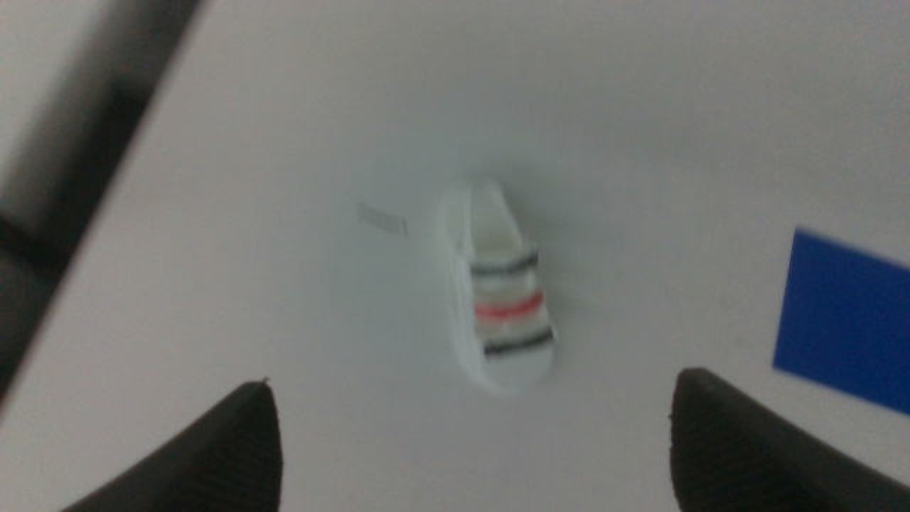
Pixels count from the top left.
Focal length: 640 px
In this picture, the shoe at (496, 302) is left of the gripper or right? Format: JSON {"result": "right"}
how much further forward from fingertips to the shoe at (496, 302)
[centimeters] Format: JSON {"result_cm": 20.7}
